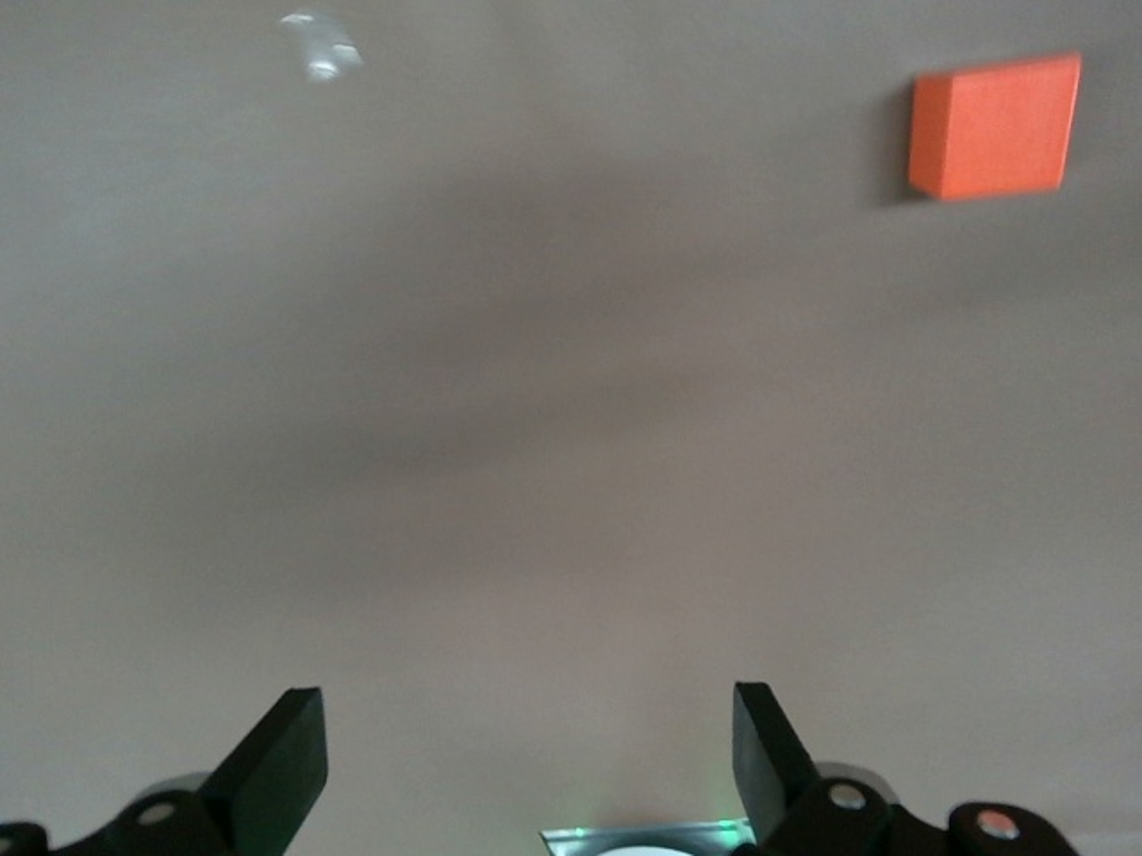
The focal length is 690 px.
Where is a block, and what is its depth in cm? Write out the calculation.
Pixel: (989, 123)
Edges: (989, 65), (1002, 193)
Apparent size = sqrt((1002 - 989)**2 + (193 - 65)**2) = 129 px
Physical size ~ 5.1 cm
Distance = focal length * physical size / apparent size = 690 * 5.1 / 129 = 27.3 cm
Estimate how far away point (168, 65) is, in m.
0.351
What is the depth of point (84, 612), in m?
0.559
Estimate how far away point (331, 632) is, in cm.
53.7
